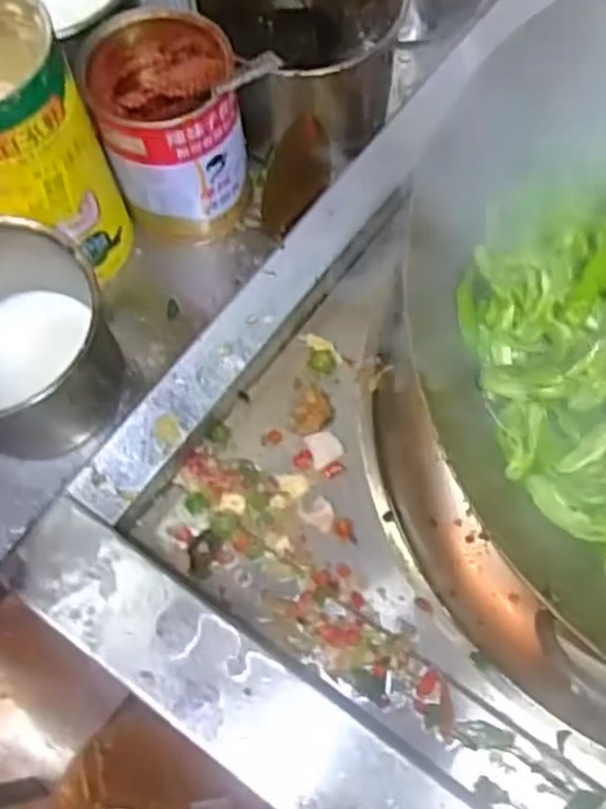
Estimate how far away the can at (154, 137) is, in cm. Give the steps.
Edges: (149, 8), (179, 237)
True span: about 17.1 cm
Apparent span = sqrt((179 - 149)^2 + (237 - 8)^2) = 231 px
Focal length: about 750 px
Distance = focal length * true span / apparent span = 750 * 17.1 / 231 = 55.5 cm
